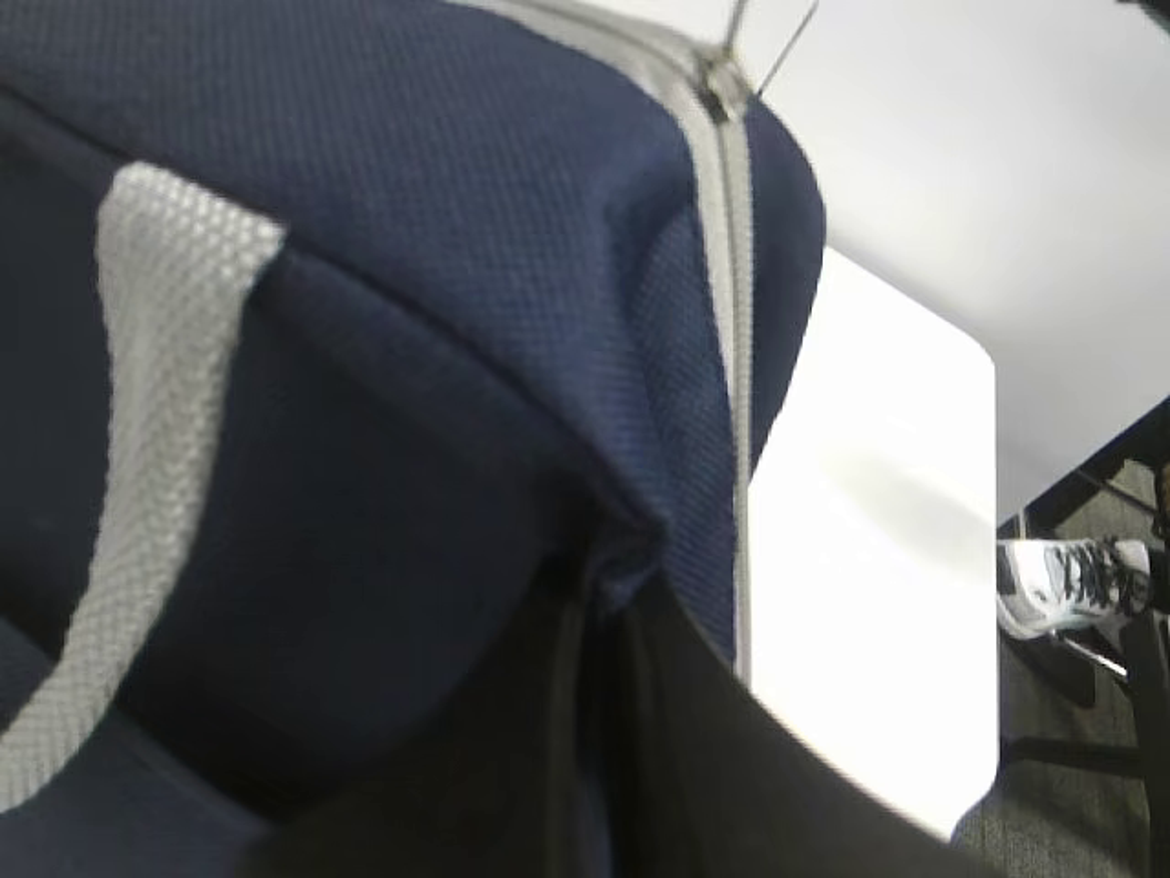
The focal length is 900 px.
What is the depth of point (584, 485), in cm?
10.3
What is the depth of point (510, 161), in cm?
10.2
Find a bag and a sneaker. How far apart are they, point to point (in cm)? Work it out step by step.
Bag: at (432, 348), depth ≈ 9.7 cm
Sneaker: at (1057, 584), depth ≈ 98.2 cm
Offset in the image plane ≈ 56.3 cm
Depth offset = 98.2 − 9.7 = 88.5 cm
Distance = √(offset in the image plane² + depth offset²) = √(56.3² + 88.5²) = 104.9 cm
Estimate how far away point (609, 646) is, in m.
0.101
